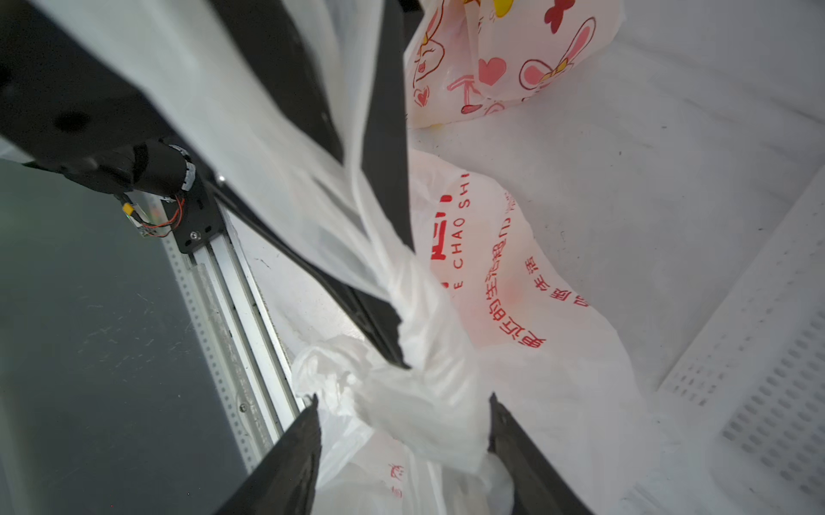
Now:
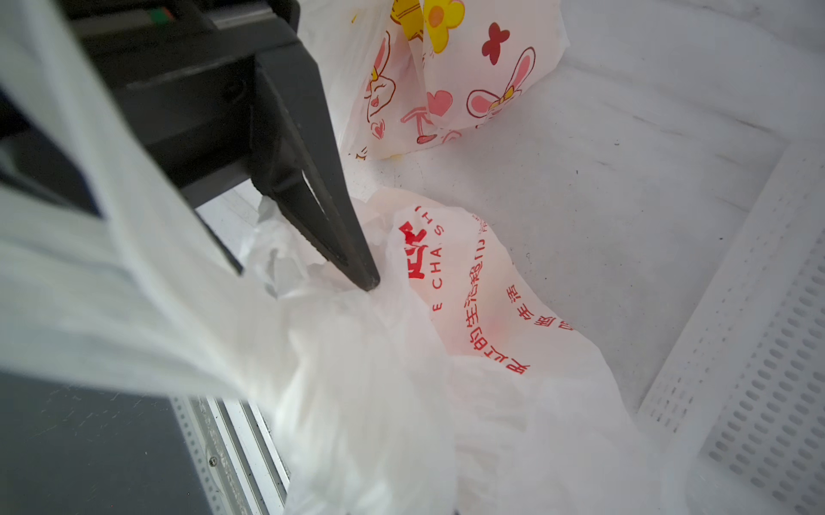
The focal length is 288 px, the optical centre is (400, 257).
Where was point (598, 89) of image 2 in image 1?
[650, 69]
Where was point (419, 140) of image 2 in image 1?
[464, 110]
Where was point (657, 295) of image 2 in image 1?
[688, 280]
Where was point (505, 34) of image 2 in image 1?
[571, 1]
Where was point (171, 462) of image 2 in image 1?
[202, 405]
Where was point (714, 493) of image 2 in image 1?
[723, 468]
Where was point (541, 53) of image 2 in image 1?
[601, 24]
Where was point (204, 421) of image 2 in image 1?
[235, 370]
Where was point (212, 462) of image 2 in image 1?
[242, 408]
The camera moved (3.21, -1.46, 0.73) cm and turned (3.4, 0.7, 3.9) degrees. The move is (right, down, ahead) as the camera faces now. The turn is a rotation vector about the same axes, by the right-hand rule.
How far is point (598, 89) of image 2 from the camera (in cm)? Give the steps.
Match in image 1: (650, 69)
Lens distortion: small, but non-square pixels can throw off triangulation
Estimated depth ≈ 29.6 cm
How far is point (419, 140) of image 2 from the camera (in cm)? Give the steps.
Match in image 1: (464, 110)
Lens distortion: small, but non-square pixels can throw off triangulation
Estimated depth ≈ 29.9 cm
